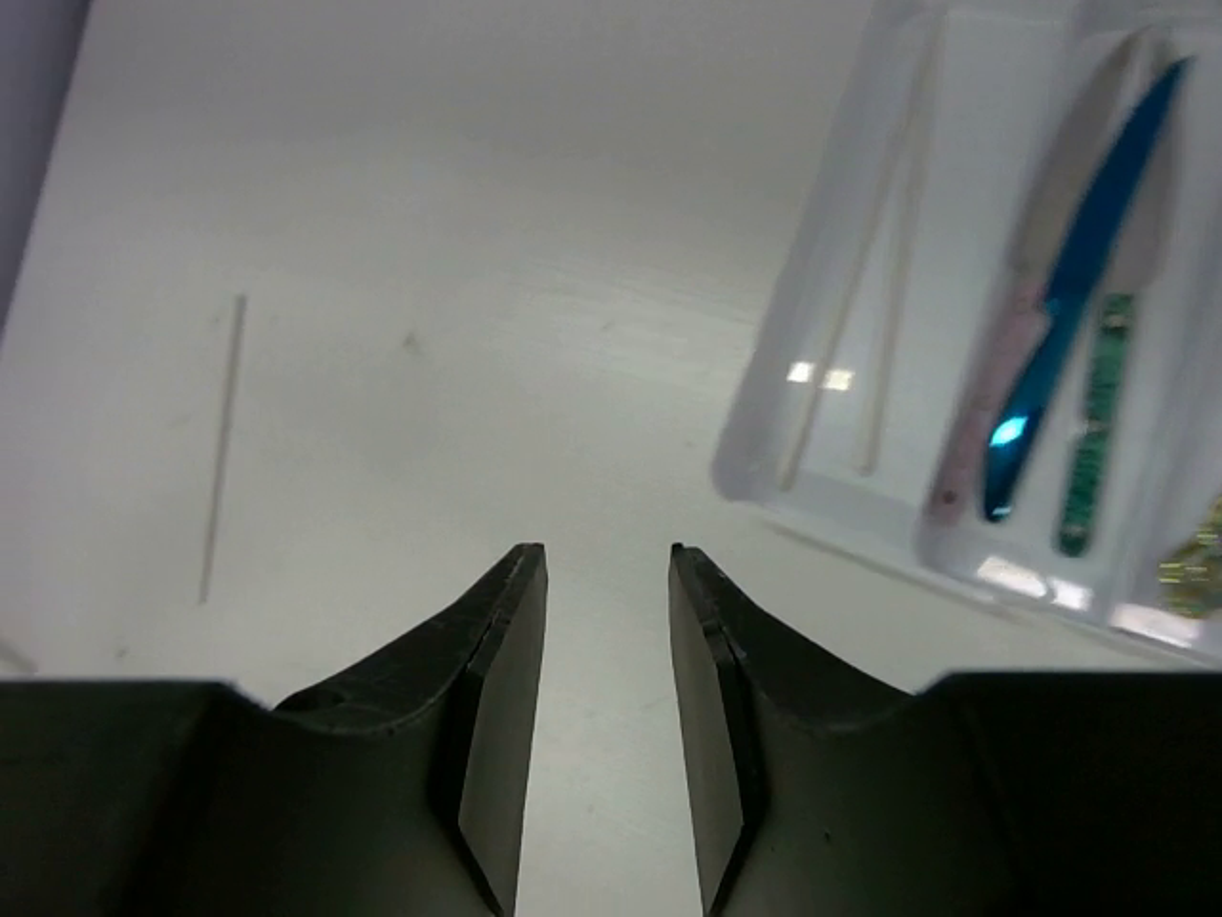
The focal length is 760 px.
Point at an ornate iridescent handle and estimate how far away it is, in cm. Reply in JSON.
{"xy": [1089, 469], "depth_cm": 32.1}
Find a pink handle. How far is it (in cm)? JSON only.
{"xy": [1020, 329], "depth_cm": 34.1}
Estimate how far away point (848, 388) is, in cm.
37.2
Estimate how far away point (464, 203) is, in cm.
48.9
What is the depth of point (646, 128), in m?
0.437
